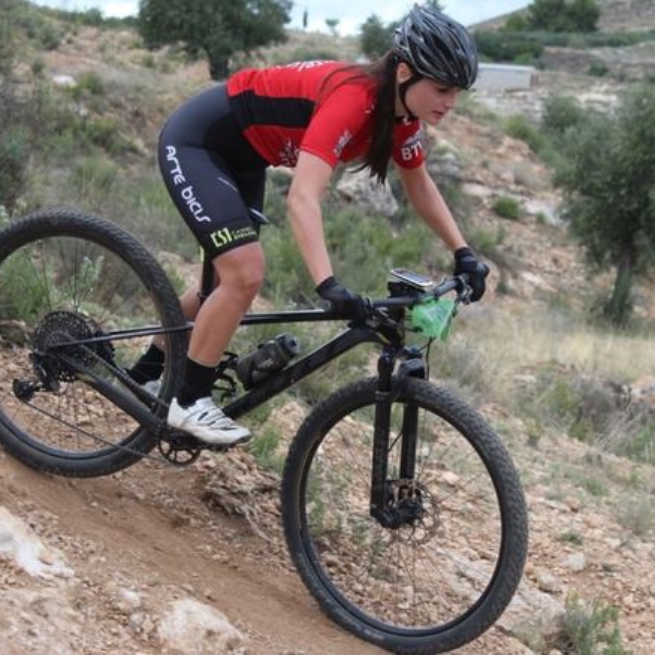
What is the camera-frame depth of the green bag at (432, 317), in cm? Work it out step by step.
Edge pixels: (410, 311), (455, 311)
True size across the line of sight ≈ 15.0 cm
Size in pixels = 455 - 410 = 45 px
Focal length ≈ 1080 px
Distance from the camera = focal length * true size / size in pixels = 1080 * 15.0 / 45 = 360.0 cm
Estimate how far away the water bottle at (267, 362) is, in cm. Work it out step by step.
Edge pixels: (237, 379), (296, 339)
True size across the line of sight ≈ 25.8 cm
Size in pixels = sqrt((296 - 237)^2 + (379 - 339)^2) = 71 px
Distance from the camera = focal length * true size / size in pixels = 1080 * 25.8 / 71 = 392.5 cm
